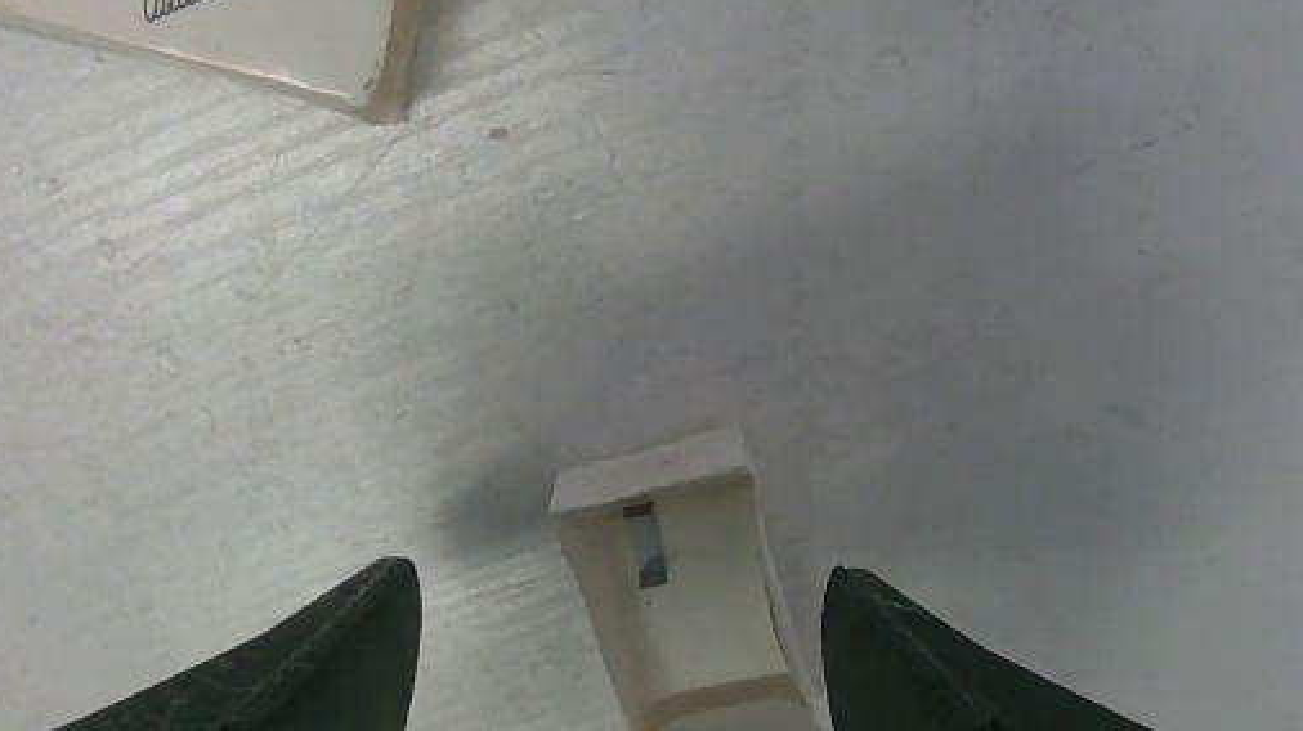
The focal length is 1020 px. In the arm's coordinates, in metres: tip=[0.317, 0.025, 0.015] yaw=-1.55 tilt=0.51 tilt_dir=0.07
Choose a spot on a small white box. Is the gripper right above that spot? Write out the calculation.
Small white box: pixel (657, 526)
Spot straight below the gripper: (622, 551)
Offset right in the image ≈ 0.006 m
Offset up in the image ≈ 0.004 m
Image right, in the arm's axes = (cos(yaw), sin(yaw)) = (cos(-1.55), sin(-1.55)) = (0.021, -1.000)
Image up, in the arm's axes = (-sin(yaw), cos(yaw)) = (1.000, 0.021)
Move = offset right × image right + offset up × image up = 0.006 × (0.021, -1.000) + 0.004 × (1.000, 0.021) = (0.004, -0.006) m
Target = tip + move = (0.317, 0.025) + (0.004, -0.006) = (0.321, 0.019) m
Distance to move = √(0.004² + (-0.006)²) = 0.007 m
Lined up (within 0.02 m)? 0.007 < 0.02, so yes
